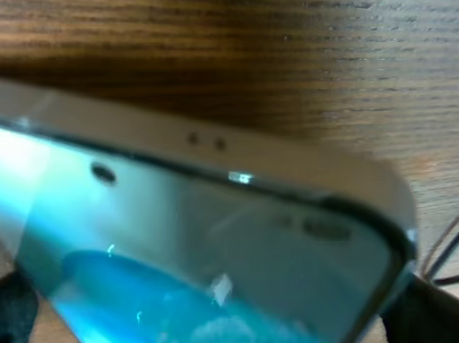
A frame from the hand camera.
### In this image, how far are the gripper's fingertips from the phone at <211, 240>?
roughly 3.2 cm

